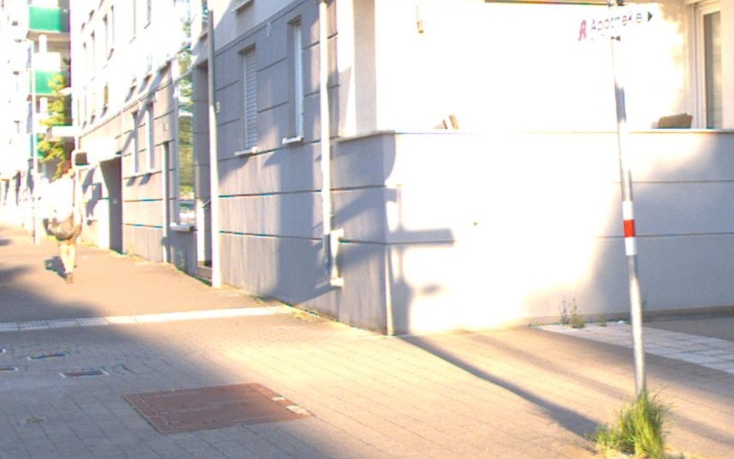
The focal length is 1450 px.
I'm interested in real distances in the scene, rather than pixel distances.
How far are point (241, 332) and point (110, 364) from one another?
78.9 inches

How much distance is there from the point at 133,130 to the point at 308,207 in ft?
59.0

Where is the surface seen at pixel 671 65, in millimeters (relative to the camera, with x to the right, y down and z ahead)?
(3361, -1733, 15802)

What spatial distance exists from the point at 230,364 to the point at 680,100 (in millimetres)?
6455

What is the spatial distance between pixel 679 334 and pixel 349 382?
3313mm

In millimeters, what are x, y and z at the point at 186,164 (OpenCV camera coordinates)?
(-3200, -1127, 26625)

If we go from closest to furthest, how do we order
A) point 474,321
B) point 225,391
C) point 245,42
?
point 225,391
point 474,321
point 245,42

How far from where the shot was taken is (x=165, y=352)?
12.9 m

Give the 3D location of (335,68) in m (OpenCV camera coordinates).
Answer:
(-0.32, -1.59, 15.12)

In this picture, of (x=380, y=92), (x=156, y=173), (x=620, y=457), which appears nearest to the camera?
(x=620, y=457)

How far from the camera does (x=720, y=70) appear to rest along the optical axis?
1585cm

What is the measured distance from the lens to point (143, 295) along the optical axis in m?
20.0

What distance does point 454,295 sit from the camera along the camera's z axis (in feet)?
44.1

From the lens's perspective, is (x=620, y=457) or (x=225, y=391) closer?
(x=620, y=457)

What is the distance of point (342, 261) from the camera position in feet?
48.5

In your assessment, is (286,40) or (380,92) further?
(286,40)

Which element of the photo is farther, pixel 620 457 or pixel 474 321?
pixel 474 321

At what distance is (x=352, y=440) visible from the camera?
8619 millimetres

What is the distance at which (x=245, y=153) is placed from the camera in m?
20.2

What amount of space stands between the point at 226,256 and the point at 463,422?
13011mm

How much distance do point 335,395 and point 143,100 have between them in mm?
22585

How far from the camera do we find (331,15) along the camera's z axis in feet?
49.4

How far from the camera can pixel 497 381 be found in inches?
408
